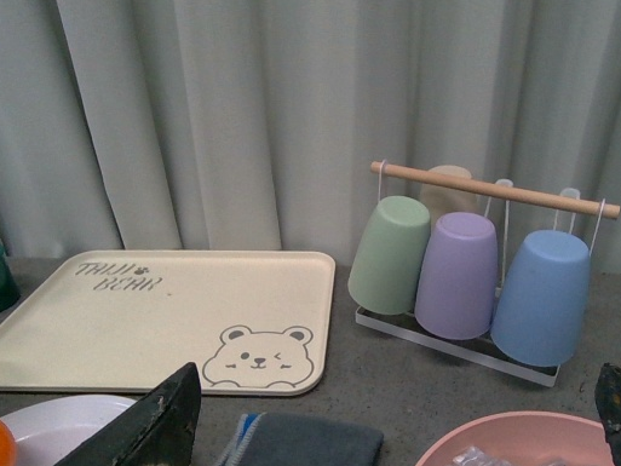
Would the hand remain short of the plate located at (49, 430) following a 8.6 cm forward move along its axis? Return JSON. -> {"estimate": true}
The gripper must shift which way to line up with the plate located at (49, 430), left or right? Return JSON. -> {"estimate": "left"}
